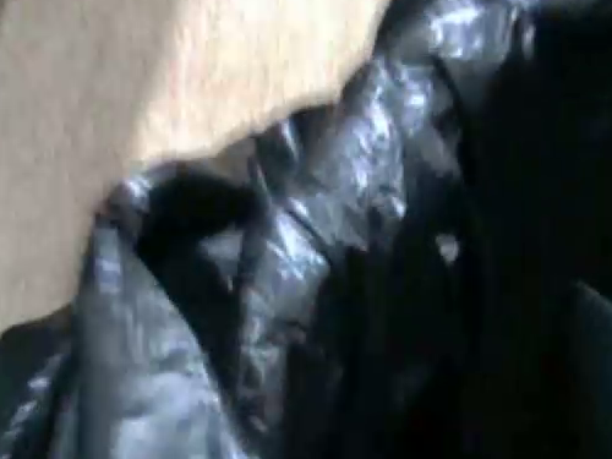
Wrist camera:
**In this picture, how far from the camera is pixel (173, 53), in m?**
0.417 metres.

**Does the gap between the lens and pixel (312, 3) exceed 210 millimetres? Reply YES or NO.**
YES.

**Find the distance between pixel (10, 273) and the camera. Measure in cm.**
38.4 centimetres.

